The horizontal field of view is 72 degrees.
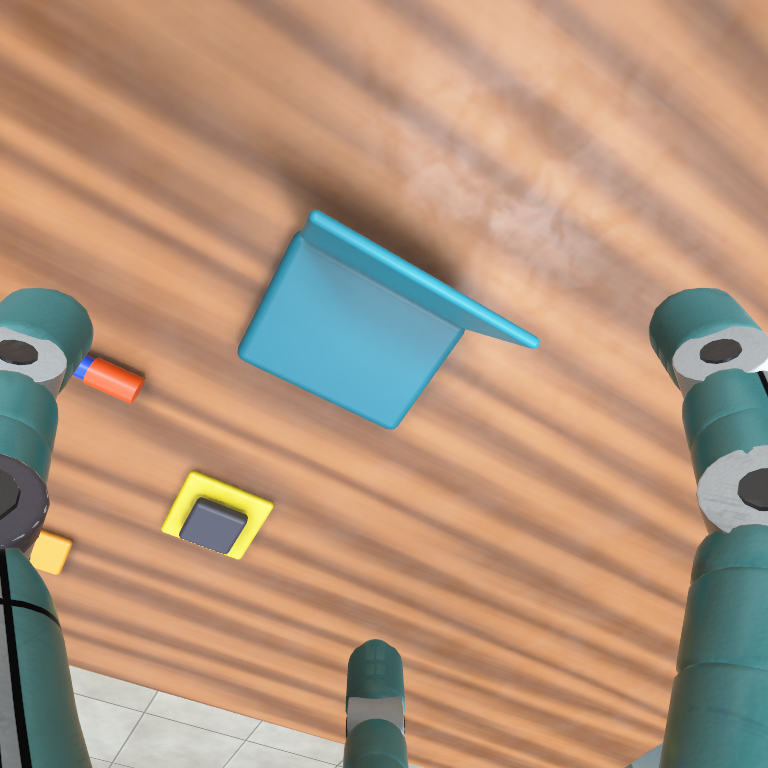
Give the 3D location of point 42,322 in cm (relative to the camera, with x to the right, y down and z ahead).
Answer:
(-5.6, -1.0, 8.6)

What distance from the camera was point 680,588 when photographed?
54.7 centimetres

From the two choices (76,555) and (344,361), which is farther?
(76,555)

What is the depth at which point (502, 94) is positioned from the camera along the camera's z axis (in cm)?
32.3

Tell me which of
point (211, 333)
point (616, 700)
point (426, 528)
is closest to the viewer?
point (211, 333)

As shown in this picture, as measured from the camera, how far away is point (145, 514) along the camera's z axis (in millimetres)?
484

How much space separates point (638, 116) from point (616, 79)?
2.7 cm

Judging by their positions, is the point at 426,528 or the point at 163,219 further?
the point at 426,528

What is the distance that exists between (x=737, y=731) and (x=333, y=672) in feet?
2.116

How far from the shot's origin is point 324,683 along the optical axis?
0.616 m

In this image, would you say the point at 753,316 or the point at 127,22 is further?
the point at 753,316

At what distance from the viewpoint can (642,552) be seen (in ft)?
1.707

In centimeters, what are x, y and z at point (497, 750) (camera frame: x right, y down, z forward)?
(15.1, 48.6, 69.7)

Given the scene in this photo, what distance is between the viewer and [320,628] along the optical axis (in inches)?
22.34

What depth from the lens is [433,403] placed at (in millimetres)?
431

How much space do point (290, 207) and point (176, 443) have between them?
223 millimetres

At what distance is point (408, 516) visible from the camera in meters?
0.491

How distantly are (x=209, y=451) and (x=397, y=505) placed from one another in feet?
0.571

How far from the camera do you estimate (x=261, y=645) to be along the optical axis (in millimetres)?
580

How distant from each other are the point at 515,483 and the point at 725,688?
44.0 centimetres

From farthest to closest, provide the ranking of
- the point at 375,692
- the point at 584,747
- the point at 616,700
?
the point at 584,747, the point at 616,700, the point at 375,692

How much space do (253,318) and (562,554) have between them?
1.226 ft

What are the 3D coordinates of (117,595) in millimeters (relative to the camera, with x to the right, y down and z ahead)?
(-272, 216, 536)
